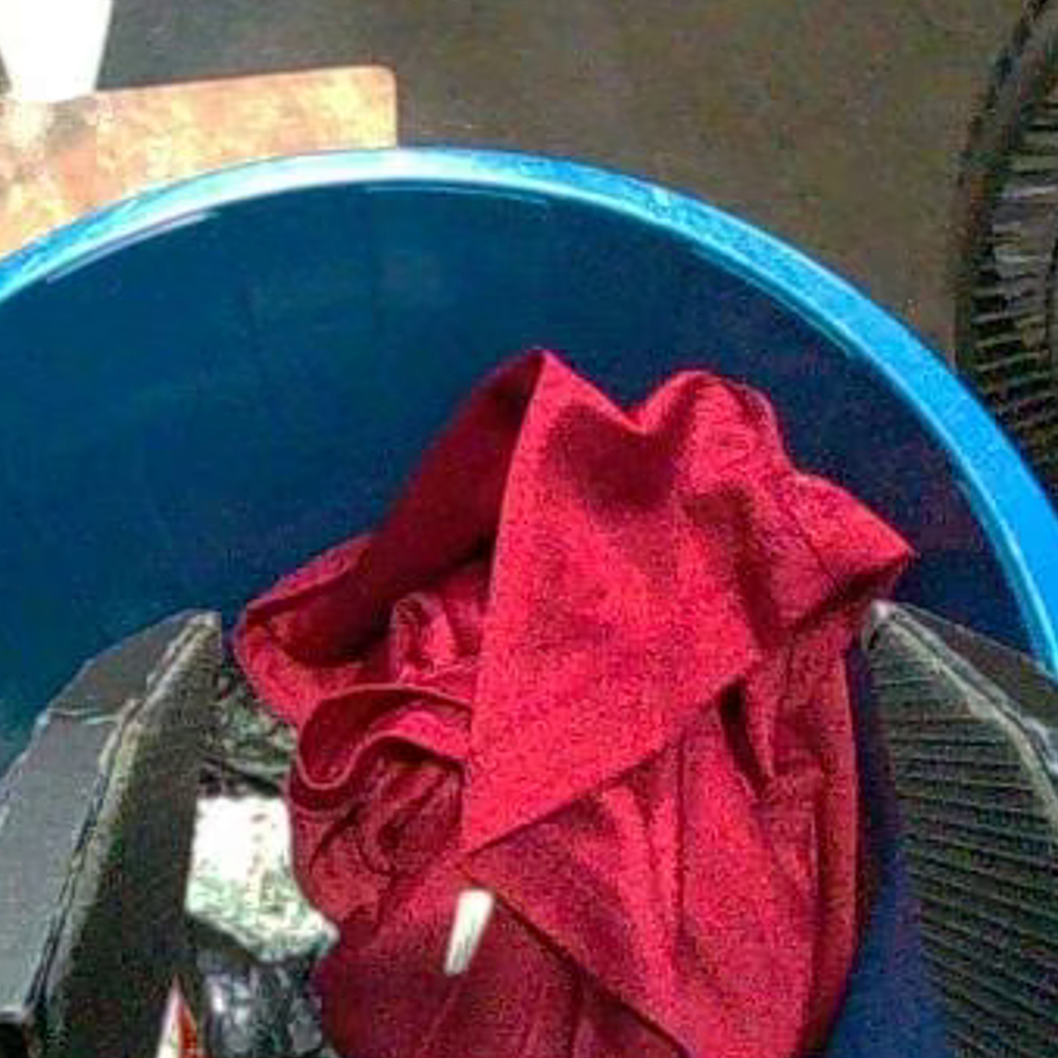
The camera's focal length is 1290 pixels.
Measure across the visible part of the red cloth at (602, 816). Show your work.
True size: about 15.0 cm
Opposite edges: (294, 774), (857, 851)
Apparent size = sqrt((857 - 294)^2 + (851 - 774)^2) = 568 px
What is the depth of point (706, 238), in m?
0.314
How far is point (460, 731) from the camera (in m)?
0.316
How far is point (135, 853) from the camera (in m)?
0.087
